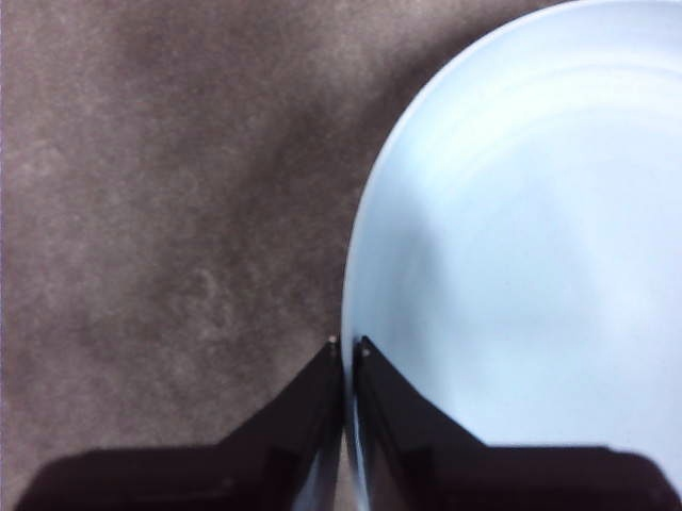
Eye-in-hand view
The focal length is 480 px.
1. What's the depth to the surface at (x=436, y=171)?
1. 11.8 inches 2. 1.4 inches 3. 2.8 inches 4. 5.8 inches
4
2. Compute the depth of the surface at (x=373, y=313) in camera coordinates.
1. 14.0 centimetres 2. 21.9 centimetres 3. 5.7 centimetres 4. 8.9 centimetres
1
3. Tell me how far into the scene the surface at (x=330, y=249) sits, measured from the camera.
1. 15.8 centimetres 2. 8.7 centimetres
1
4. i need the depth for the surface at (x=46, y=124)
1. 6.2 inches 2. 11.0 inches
1
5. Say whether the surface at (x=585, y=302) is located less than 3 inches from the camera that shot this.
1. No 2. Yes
1
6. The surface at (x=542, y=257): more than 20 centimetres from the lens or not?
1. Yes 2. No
2
